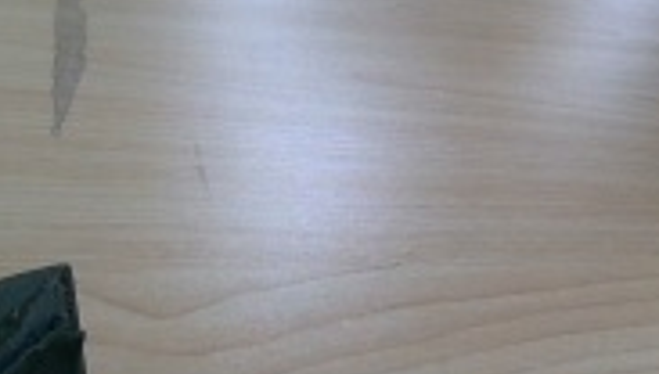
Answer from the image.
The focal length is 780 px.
Input: Give me the depth of pixel (34,314).
Output: 8 centimetres
Input: Taking pixel (333,199) as the closer one, how much farther is pixel (12,44)?
Output: 3 centimetres
Input: At what distance from the camera does pixel (541,8) appear?
Output: 36 centimetres
Input: Camera-to-pixel (127,73) range?
Output: 24 centimetres
Input: What's the z-distance of pixel (581,23) from the camera?
Output: 35 centimetres
Input: please estimate depth for pixel (556,91)
Output: 29 centimetres
Input: How far apart, point to point, are pixel (12,44) and pixel (581,23)?
Output: 24 centimetres
